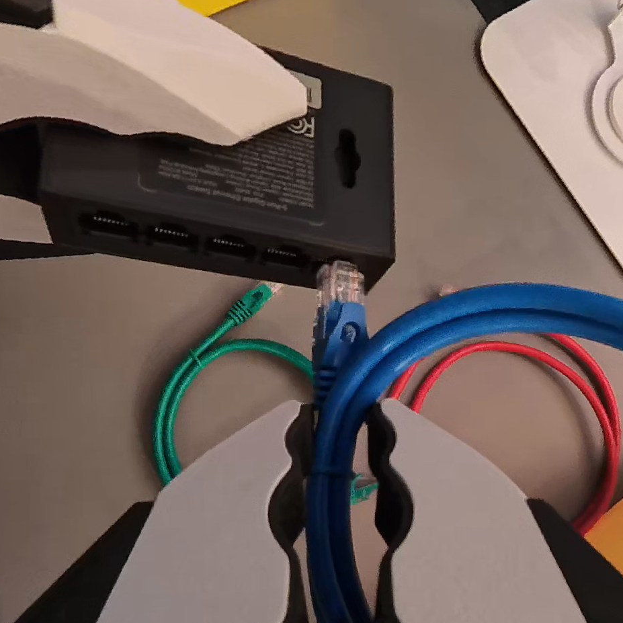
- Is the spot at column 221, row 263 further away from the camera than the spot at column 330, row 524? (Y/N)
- Y
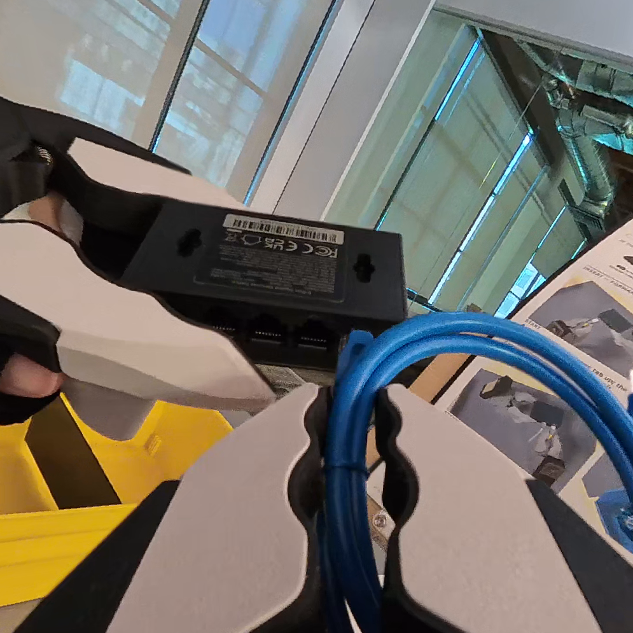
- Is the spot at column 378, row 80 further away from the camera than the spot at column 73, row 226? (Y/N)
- Y
